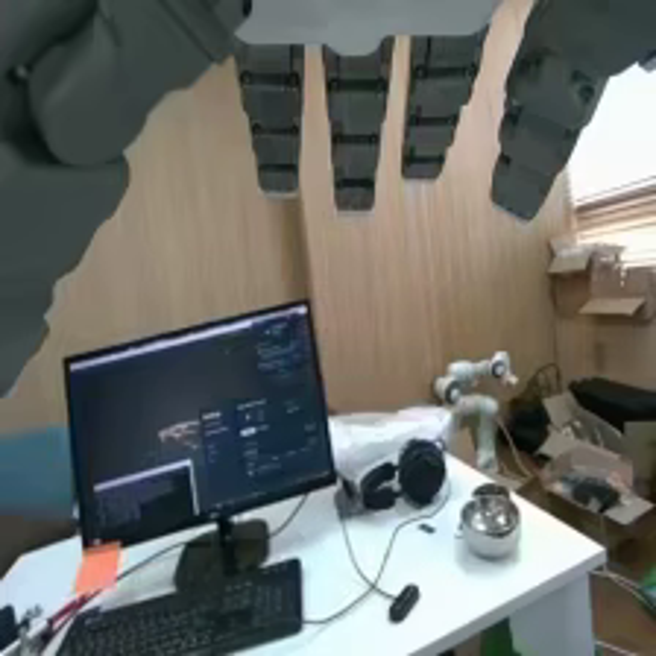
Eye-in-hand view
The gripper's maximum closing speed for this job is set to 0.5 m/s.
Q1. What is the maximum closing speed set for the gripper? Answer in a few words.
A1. 0.5 m/s

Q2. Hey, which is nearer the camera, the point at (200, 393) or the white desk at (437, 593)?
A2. the white desk at (437, 593)

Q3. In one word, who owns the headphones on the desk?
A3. Unknown

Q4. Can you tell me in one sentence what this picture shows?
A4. A robot hand's dark fingers hang over a white desk with a monitor, keyboard, headphones and a shiny metal pot, with a small white robot arm and open cardboard boxes near a wood-grain wall.

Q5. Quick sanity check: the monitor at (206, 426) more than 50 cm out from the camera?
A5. yes

